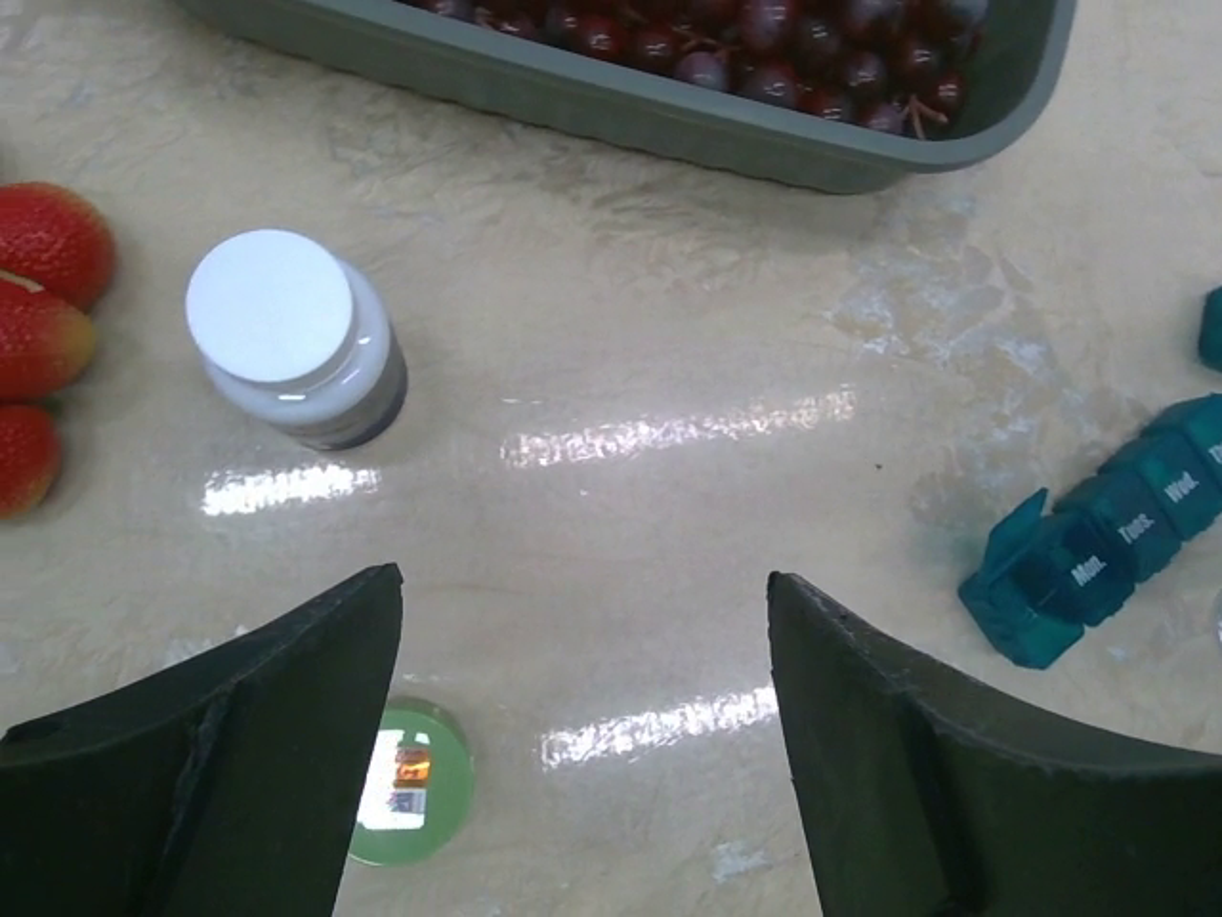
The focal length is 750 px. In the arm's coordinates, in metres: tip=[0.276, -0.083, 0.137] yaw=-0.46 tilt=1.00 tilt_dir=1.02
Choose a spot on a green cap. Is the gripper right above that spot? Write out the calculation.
Green cap: at (417, 793)
Spot straight below the gripper: (544, 583)
Offset right in the image ≈ -0.040 m
Offset up in the image ≈ -0.067 m
Image right, in the arm's axes = (cos(yaw), sin(yaw)) = (cos(-0.46), sin(-0.46)) = (0.896, -0.444)
Image up, in the arm's axes = (-sin(yaw), cos(yaw)) = (0.444, 0.896)
Move = offset right × image right + offset up × image up = -0.040 × (0.896, -0.444) + (-0.067) × (0.444, 0.896) = (-0.066, -0.042) m
New position = tip + move = (0.276, -0.083) + (-0.066, -0.042) = (0.210, -0.125) m
Length of the move = √((-0.066)² + (-0.042)²) = 0.078 m
Lined up (within 0.02 m)? 0.078 ≥ 0.02, so no
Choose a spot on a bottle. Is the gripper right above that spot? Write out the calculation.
Bottle: at (291, 325)
Spot straight below the gripper: (544, 583)
Offset right in the image ≈ -0.069 m
Offset up in the image ≈ 0.062 m
Image right, in the arm's axes = (cos(yaw), sin(yaw)) = (cos(-0.46), sin(-0.46)) = (0.896, -0.444)
Image up, in the arm's axes = (-sin(yaw), cos(yaw)) = (0.444, 0.896)
Move = offset right × image right + offset up × image up = -0.069 × (0.896, -0.444) + 0.062 × (0.444, 0.896) = (-0.034, 0.086) m
New position = tip + move = (0.276, -0.083) + (-0.034, 0.086) = (0.242, 0.003) m
Length of the move = √((-0.034)² + 0.086²) = 0.092 m
Lined up (within 0.02 m)? 0.092 ≥ 0.02, so no
